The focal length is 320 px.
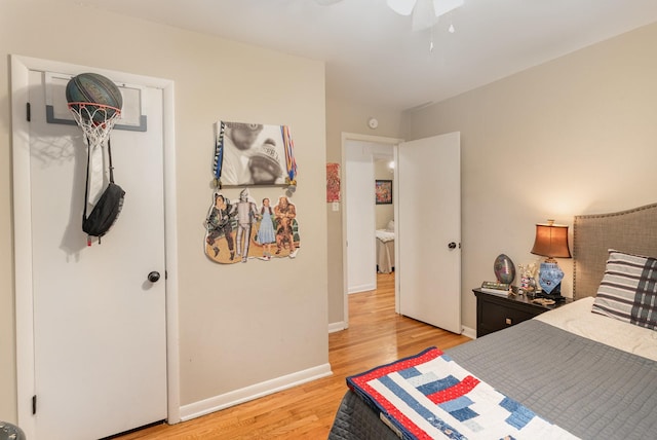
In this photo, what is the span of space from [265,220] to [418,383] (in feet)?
4.91

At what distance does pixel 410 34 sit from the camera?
2145 mm

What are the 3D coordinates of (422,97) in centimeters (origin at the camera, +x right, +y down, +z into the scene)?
(100, -130, 343)

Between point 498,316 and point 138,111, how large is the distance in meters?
2.96

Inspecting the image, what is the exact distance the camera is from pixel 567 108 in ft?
8.20

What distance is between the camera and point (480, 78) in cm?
294

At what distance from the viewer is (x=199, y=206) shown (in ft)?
7.02

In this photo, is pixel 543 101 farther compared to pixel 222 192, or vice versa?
pixel 543 101

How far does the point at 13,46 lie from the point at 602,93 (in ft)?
11.9

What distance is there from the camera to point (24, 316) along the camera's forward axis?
1.71 metres

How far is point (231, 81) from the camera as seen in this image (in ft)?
7.27

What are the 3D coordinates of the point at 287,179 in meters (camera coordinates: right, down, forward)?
(-0.30, -0.30, 2.40)

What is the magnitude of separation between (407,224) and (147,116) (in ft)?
9.40

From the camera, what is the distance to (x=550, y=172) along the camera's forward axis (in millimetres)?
2625

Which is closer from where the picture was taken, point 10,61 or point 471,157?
point 10,61

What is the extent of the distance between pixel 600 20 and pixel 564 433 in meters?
2.36

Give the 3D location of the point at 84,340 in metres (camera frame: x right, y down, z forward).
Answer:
(-1.40, 0.69, 1.85)

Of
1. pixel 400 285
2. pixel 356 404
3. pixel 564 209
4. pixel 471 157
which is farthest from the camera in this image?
pixel 400 285

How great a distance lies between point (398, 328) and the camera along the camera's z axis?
11.8 feet

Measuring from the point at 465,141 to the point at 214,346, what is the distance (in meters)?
2.96

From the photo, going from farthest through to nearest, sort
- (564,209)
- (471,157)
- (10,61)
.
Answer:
(471,157)
(564,209)
(10,61)

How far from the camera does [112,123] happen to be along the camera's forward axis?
1765 millimetres
